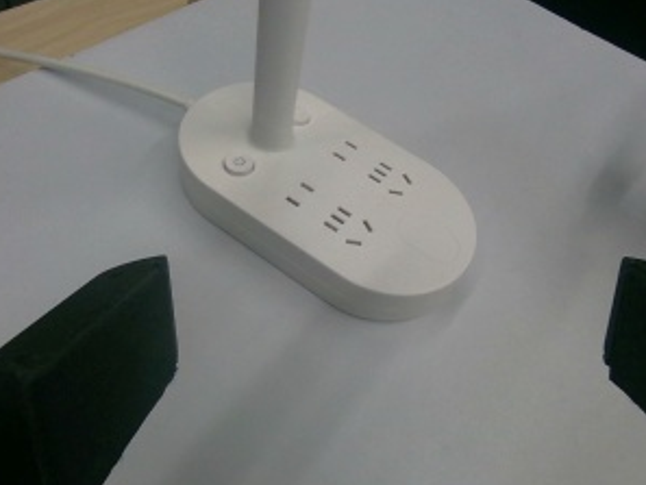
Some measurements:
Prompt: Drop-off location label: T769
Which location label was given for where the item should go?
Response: The item should go to the location labelled T769.

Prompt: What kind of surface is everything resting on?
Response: It is resting on a smooth, plain, pale grey or white surface.

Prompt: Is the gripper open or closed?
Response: It is open.

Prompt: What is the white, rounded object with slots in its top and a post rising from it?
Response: It is a power strip base with built-in outlets and an upright post, like the base of a desk lamp.

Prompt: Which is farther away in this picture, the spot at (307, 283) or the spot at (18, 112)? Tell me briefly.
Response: The spot at (18, 112), by depth.

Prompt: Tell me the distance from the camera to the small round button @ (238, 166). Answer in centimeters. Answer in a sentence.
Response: The camera is 24.8 centimeters from the small round button @ (238, 166).

